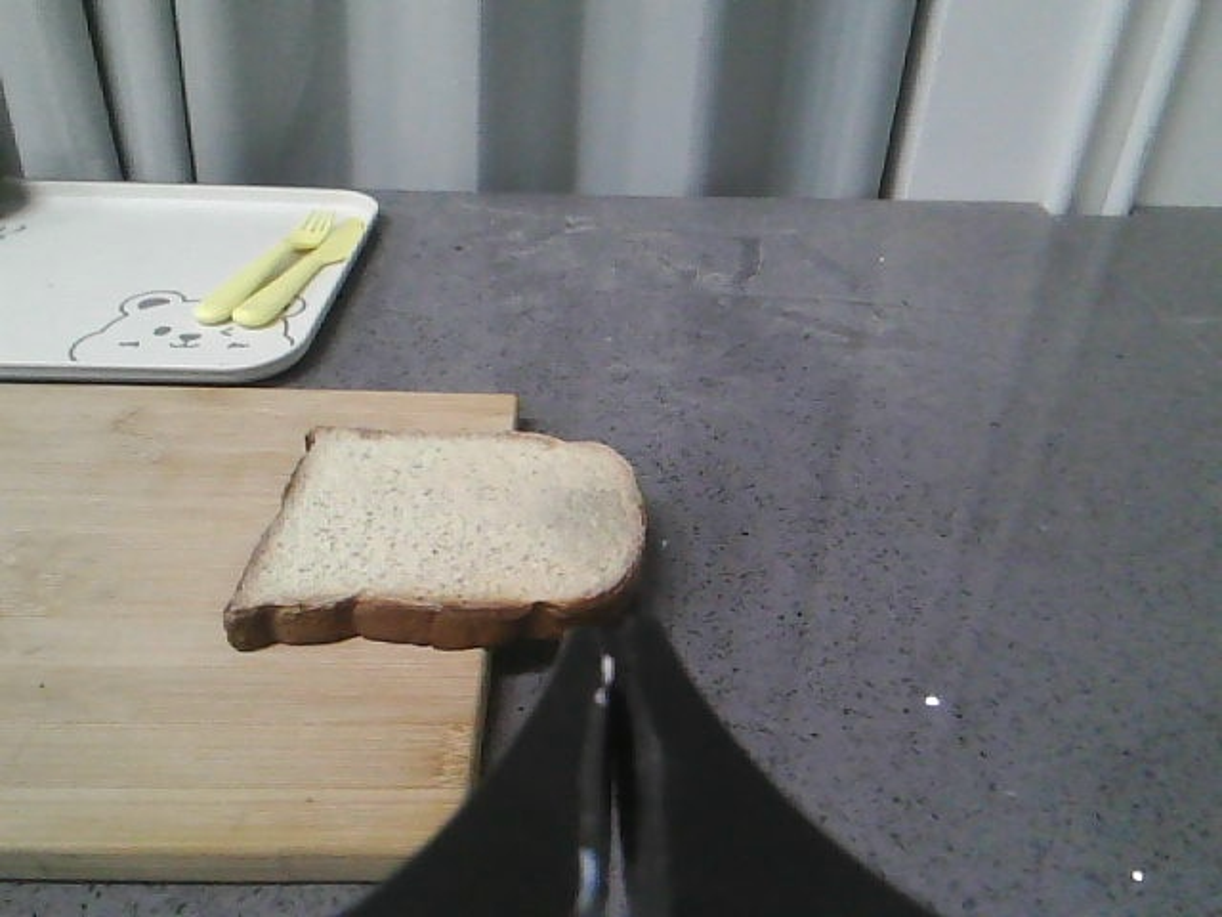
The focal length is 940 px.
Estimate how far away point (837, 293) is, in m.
0.601
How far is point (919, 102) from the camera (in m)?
0.708
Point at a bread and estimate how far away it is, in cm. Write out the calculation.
Position in the image: (434, 539)
Edges: (262, 538), (642, 538)
Span in pixels = 642 − 262 = 380 px
Real span ≈ 13.5 cm
Distance = focal length × real span / span in pixels = 940 × 13.5 / 380 = 33.4 cm
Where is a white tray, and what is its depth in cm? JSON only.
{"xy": [107, 262], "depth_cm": 59.5}
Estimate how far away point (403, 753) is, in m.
0.281
